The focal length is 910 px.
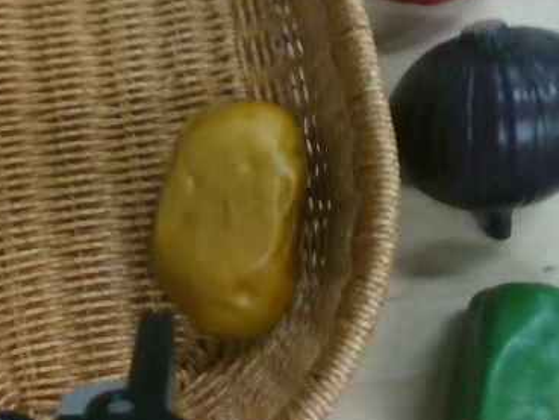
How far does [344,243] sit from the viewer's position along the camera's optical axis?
0.34 meters

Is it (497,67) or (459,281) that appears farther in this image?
(459,281)

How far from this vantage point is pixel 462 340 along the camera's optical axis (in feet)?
1.19

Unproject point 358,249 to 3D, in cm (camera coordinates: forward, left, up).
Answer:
(33.2, -2.8, -1.4)

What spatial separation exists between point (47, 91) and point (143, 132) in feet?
0.16

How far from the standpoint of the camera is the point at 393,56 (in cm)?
41.4

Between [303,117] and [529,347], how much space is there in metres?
0.13

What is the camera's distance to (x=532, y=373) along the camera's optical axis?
0.33 meters

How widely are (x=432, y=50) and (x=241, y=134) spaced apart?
0.09m

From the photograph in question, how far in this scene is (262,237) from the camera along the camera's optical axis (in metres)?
0.34

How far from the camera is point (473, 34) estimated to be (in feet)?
1.17

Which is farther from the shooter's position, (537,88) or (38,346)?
(38,346)

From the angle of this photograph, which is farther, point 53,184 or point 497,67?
point 53,184

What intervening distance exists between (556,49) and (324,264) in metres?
0.12

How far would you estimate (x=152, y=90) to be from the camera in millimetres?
402

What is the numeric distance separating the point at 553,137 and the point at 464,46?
0.158 ft

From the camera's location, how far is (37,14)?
0.41 m

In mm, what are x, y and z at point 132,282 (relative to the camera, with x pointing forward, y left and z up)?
(385, 62, -31)

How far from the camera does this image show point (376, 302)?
0.32 m

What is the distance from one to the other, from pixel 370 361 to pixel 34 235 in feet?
0.50

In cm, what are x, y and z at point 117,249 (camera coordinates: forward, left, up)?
(38.7, 6.9, -1.7)
